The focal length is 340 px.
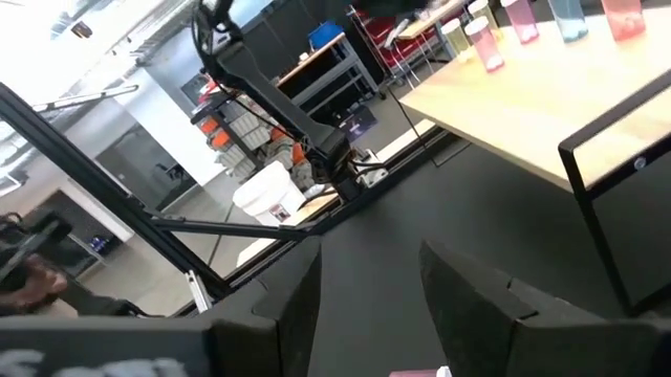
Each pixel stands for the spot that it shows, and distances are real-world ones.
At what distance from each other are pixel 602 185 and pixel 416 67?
359.8cm

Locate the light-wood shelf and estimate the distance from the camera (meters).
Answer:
(524,105), 0.322 meters

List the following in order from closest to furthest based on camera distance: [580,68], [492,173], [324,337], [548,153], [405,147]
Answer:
[548,153]
[580,68]
[324,337]
[492,173]
[405,147]

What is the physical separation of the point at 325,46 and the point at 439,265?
4077 millimetres

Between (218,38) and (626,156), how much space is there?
1.968 ft

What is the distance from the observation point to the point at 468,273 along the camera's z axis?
76 millimetres

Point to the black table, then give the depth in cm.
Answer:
(440,211), 52.2 cm

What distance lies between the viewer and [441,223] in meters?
0.499

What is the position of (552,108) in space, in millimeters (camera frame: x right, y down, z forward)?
(186, -71, 292)

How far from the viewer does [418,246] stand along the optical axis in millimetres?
492

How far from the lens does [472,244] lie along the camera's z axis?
431 millimetres

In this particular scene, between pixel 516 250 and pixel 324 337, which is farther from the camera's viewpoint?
pixel 324 337

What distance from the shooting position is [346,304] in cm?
49.0

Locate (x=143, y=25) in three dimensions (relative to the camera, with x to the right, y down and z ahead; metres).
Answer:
(-2.390, -2.031, 4.149)

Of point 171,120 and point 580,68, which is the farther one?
point 171,120

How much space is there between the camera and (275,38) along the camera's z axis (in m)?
3.877

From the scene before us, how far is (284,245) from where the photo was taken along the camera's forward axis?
2.404ft

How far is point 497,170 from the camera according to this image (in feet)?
1.685

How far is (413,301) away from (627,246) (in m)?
0.222
